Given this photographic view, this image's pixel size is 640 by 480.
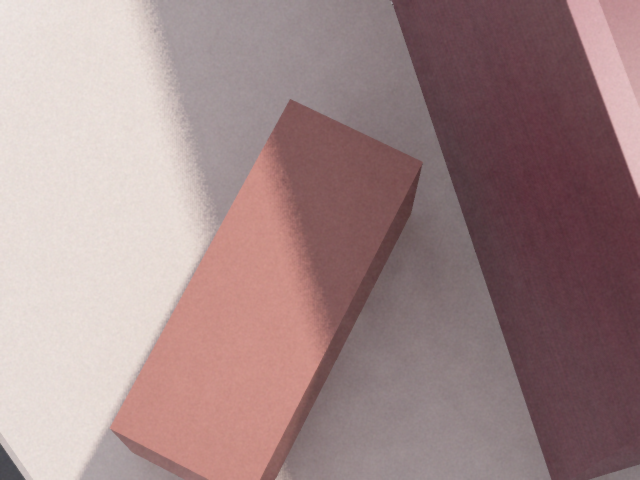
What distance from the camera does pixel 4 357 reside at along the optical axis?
42.6cm

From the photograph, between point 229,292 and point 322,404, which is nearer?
point 229,292

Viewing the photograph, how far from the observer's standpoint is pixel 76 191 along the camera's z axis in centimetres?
44.1

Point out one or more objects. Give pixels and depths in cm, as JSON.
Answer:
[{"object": "block", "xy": [270, 302], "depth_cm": 38.1}]

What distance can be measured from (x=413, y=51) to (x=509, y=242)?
89 millimetres

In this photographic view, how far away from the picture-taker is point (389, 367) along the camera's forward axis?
16.76 inches

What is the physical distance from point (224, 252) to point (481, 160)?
0.076 m

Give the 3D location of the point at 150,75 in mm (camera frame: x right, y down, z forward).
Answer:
(-54, -53, 452)

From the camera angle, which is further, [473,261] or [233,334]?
[473,261]

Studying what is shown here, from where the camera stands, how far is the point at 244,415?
0.372 meters

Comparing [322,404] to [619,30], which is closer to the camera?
[322,404]

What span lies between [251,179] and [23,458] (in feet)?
0.362

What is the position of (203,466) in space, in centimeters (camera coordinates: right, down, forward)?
(-3.1, 5.9, 36.9)

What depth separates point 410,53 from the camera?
1.482ft

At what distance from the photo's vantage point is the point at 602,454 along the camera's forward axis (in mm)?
346

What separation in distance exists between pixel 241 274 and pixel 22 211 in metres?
0.092

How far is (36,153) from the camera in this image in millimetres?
444

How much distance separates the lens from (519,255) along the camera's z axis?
0.376m
